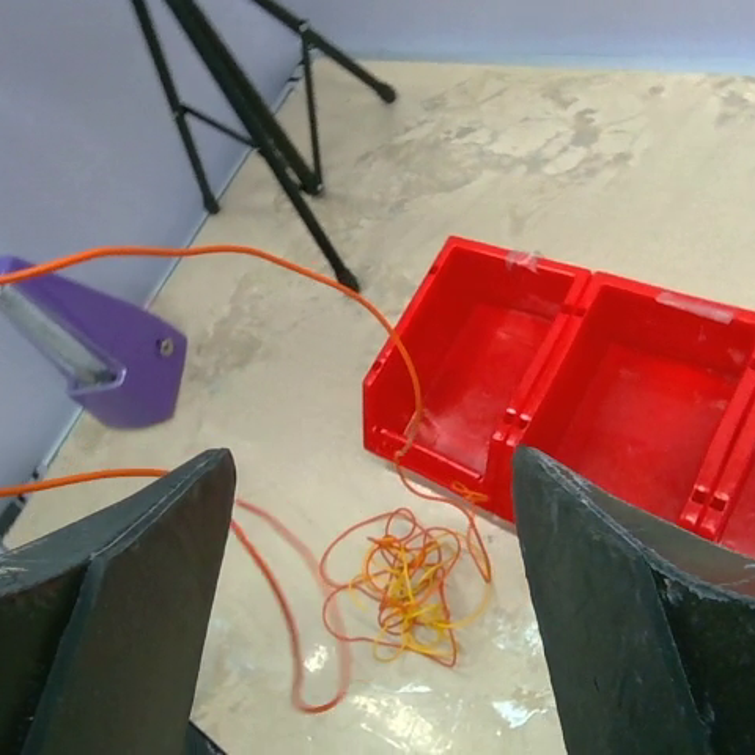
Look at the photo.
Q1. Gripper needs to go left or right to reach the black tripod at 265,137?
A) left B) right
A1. A)

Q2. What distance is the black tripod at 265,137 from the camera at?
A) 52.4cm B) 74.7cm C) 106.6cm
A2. A)

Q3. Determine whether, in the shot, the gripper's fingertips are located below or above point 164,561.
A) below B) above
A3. B)

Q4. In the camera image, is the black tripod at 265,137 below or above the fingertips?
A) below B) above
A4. B)

